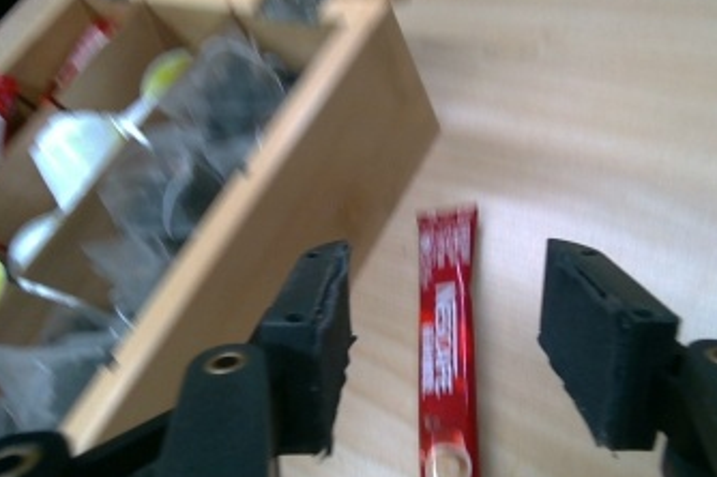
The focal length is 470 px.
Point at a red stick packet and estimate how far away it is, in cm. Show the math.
Position in the image: (447, 362)
Edges: (418, 352), (472, 352)
Size in the image = 472 − 418 = 54 px
True size ≈ 2.0 cm
Depth = focal length × true size ÷ size in the image = 470 × 2.0 ÷ 54 = 17.4 cm
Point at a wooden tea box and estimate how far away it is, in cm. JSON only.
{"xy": [308, 200], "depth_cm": 16.8}
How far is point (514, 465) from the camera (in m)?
0.155
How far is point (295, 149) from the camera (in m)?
0.155
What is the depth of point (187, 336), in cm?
14.2
